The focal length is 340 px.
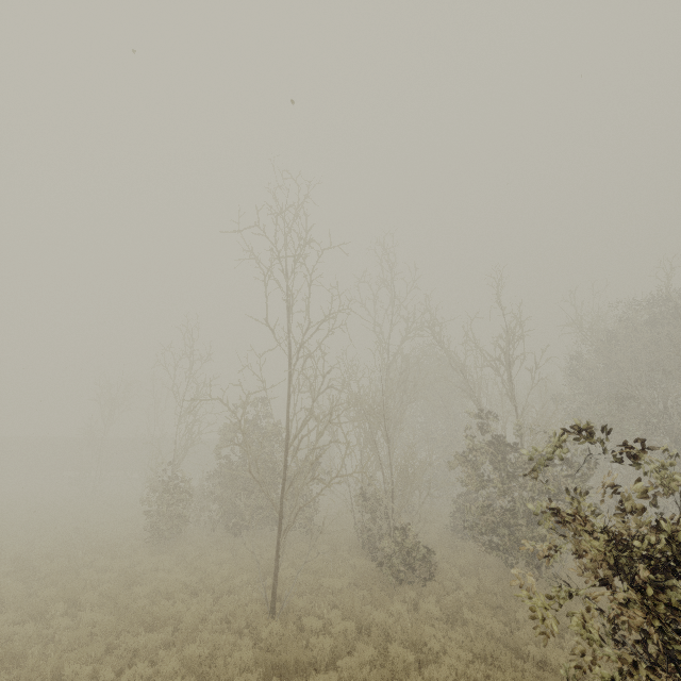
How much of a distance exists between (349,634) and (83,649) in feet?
19.5

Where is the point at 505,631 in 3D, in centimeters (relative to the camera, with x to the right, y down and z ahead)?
(446, 785, 918)

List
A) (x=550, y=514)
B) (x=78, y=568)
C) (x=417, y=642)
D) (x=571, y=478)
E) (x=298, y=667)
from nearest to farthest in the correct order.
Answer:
(x=550, y=514) → (x=298, y=667) → (x=417, y=642) → (x=571, y=478) → (x=78, y=568)

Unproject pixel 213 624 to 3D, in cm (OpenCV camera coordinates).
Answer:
(-348, 776, 931)

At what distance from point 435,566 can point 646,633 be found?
10.8 meters

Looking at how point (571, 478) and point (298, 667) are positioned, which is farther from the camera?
point (571, 478)

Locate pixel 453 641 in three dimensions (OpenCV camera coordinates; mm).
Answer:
(2689, 7131, 8078)

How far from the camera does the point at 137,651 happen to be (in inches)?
314

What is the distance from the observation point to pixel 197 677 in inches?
283

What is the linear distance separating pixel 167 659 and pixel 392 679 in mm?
4753

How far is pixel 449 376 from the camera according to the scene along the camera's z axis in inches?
1198

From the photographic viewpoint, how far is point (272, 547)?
48.1 ft

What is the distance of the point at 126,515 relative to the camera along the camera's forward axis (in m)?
22.1

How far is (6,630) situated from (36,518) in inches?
663

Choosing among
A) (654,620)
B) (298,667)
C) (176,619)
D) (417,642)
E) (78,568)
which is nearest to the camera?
(654,620)

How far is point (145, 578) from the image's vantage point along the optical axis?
12195mm

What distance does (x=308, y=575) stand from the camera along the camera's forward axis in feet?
38.9

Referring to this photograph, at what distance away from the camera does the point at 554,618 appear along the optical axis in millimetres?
3312

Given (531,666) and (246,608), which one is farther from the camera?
(246,608)

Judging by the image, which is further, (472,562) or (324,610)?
(472,562)

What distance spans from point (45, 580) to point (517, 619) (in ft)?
49.7

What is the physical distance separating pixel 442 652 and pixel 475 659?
800mm
